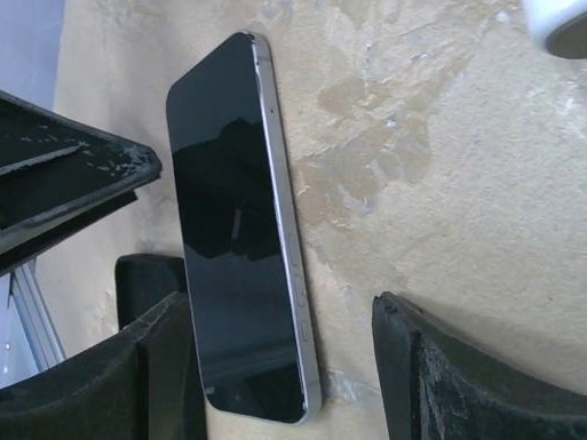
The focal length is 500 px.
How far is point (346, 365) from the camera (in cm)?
16.7
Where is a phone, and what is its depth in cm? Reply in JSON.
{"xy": [240, 234], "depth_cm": 19.0}
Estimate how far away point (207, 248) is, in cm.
20.9
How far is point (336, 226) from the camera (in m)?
0.164
